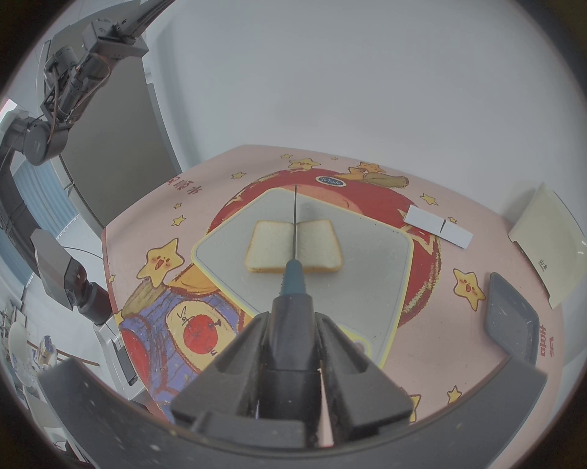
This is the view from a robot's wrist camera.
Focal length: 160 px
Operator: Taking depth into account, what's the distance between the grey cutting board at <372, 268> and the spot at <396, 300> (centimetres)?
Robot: 5.5 cm
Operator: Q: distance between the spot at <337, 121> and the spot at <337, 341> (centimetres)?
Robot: 43.9 cm
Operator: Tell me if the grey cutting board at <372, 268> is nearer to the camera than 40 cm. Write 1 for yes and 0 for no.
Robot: 1
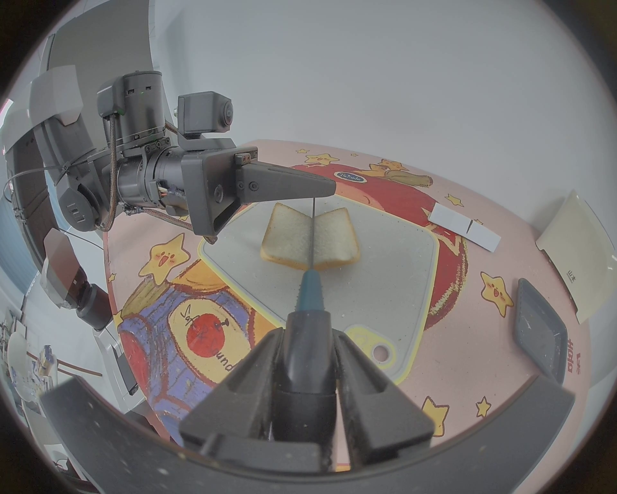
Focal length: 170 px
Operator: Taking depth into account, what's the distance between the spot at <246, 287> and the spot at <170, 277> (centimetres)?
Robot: 10.2 cm
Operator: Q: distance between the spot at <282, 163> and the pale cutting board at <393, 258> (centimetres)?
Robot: 30.5 cm
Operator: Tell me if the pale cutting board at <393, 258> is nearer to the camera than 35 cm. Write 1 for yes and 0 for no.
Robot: 1
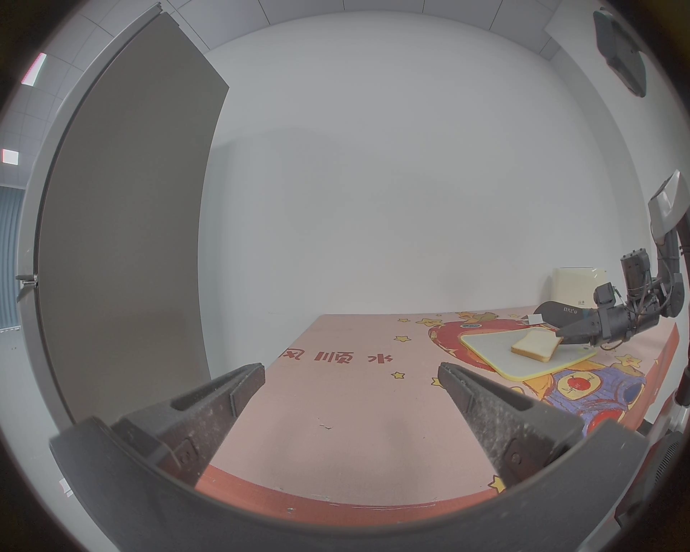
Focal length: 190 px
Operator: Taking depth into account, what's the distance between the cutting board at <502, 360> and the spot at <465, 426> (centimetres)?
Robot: 18.4 cm
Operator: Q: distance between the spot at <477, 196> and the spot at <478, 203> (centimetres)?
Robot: 2.9 cm
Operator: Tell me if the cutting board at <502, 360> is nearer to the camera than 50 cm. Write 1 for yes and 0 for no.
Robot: 1
